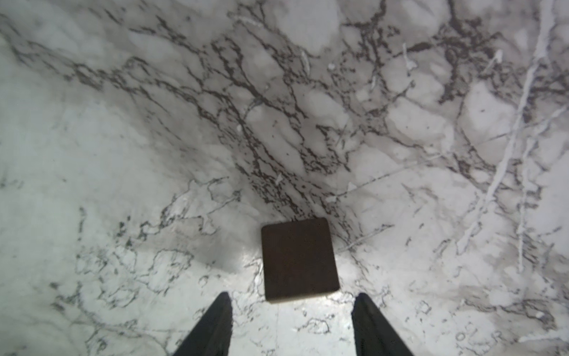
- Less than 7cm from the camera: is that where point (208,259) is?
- nope
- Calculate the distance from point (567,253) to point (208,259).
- about 18.6cm
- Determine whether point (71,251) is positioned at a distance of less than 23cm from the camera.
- yep
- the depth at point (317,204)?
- about 10.5cm
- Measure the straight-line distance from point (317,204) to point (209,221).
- about 4.7cm
